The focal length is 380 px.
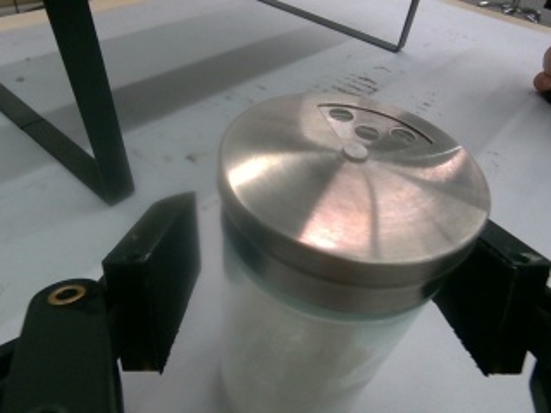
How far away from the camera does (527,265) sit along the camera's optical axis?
6.7cm

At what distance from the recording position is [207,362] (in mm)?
140

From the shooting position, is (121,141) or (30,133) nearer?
(121,141)

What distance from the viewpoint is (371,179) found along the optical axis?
0.064 m

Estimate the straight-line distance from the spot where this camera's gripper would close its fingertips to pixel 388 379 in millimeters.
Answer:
74

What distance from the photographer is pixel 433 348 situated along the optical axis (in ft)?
0.505

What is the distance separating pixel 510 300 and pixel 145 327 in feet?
0.226

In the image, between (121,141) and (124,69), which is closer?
(121,141)

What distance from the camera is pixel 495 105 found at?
0.315m

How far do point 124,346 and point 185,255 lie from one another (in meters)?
0.026

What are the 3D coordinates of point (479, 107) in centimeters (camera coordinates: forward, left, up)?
(30.8, -16.8, 8.1)

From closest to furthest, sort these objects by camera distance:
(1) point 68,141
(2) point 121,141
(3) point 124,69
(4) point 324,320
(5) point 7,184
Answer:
1. (4) point 324,320
2. (2) point 121,141
3. (5) point 7,184
4. (1) point 68,141
5. (3) point 124,69

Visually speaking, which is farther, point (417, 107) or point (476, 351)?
point (417, 107)

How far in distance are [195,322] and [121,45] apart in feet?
0.895

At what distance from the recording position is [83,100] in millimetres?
146

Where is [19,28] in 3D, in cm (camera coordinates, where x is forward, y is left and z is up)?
(32.3, 22.4, 15.6)

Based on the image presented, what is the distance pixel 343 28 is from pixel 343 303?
0.406 meters

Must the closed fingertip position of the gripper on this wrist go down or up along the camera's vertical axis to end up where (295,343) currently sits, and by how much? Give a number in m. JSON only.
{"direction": "down", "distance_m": 0.019}

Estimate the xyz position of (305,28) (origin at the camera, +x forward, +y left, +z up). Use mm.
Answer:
(393, -32, 188)

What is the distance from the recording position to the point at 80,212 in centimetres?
18.3

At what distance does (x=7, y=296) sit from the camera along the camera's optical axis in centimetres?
14.8

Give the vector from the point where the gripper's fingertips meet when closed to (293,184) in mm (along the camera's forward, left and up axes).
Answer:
(-52, 5, 11)

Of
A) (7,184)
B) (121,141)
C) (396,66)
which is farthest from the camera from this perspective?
(396,66)

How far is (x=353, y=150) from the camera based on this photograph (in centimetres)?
6.9

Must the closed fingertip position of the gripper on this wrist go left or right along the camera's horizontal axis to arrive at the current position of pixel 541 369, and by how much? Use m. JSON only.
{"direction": "right", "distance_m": 0.039}

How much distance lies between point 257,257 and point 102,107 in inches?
4.90

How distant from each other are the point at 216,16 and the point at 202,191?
26.9 centimetres
